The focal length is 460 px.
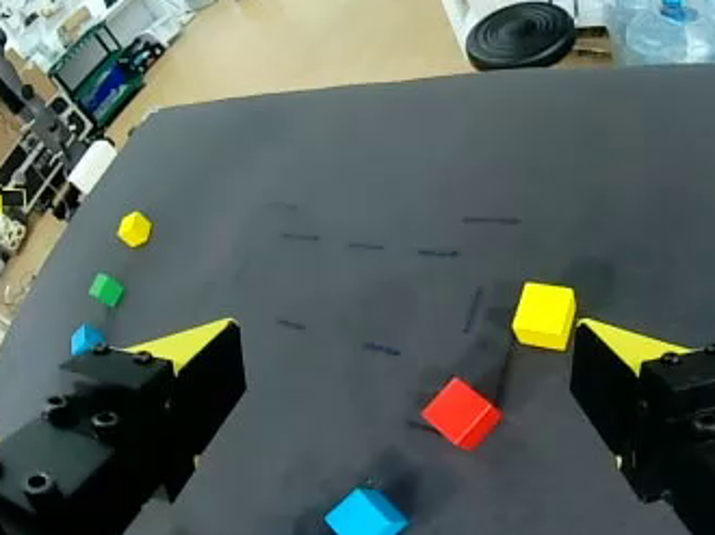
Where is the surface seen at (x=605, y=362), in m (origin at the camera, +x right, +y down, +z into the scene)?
(0.053, 0.023, 0.089)

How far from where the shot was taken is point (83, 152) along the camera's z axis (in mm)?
2324

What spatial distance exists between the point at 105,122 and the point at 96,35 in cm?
90.3

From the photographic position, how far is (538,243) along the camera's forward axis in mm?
306

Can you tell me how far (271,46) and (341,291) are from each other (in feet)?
9.05

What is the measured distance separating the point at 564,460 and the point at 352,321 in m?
0.18

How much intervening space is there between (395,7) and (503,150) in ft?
7.52

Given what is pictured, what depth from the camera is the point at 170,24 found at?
3.98 metres

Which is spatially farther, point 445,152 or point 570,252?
point 445,152

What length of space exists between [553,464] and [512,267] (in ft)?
0.46

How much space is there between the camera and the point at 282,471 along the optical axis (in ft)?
1.02

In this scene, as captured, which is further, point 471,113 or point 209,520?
point 471,113

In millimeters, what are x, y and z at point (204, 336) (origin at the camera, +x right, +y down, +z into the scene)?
(-36, 17, 104)

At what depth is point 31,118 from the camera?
1995mm

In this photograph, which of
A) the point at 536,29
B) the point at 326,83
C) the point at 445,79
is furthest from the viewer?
the point at 326,83

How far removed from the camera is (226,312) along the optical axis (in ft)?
1.38

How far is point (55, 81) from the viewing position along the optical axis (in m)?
3.14

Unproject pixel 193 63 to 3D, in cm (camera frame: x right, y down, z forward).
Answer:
(-135.8, -153.8, 323.0)

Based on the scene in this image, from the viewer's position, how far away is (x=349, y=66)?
208.8cm

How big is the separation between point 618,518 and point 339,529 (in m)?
0.15

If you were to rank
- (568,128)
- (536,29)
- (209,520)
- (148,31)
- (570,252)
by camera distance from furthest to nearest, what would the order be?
(148,31) > (536,29) > (568,128) > (209,520) > (570,252)

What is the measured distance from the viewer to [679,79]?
0.30 m

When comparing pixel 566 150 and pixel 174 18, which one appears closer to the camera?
pixel 566 150
